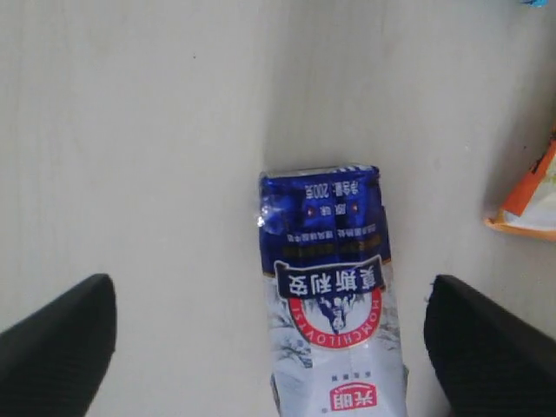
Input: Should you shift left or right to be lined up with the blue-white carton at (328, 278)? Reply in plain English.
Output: To grasp the blue-white carton at (328, 278), the jaws have to slide right.
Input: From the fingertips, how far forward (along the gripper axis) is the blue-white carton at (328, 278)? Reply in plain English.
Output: Looking down the gripper's axis, the fingertips are behind the blue-white carton at (328, 278) by 1.5in.
